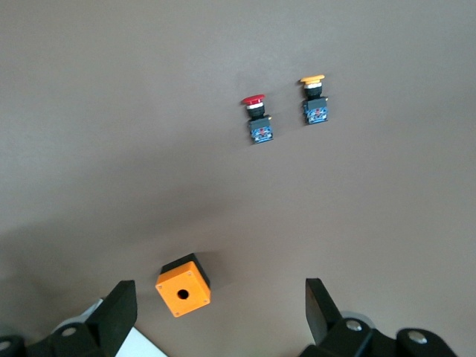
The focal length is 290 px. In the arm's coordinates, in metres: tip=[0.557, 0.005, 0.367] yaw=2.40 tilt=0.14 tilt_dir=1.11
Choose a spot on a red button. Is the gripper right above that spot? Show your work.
Red button: at (255, 100)
Spot straight below the gripper: (223, 162)
Gap right in the image: about 0.055 m
Gap up in the image: about 0.109 m
Image right, in the arm's axes = (cos(yaw), sin(yaw)) = (cos(2.40), sin(2.40)) = (-0.737, 0.675)
Image up, in the arm's axes = (-sin(yaw), cos(yaw)) = (-0.675, -0.737)
Move = gap right * image right + gap up * image up = 0.055 * (-0.737, 0.675) + 0.109 * (-0.675, -0.737) = (-0.114, -0.043) m
New position = tip + move = (0.557, 0.005) + (-0.114, -0.043) = (0.443, -0.038) m
Length of the move = sqrt((-0.114)^2 + (-0.043)^2) = 0.122 m
Lined up (within 0.02 m)? 0.122 >= 0.02, so no
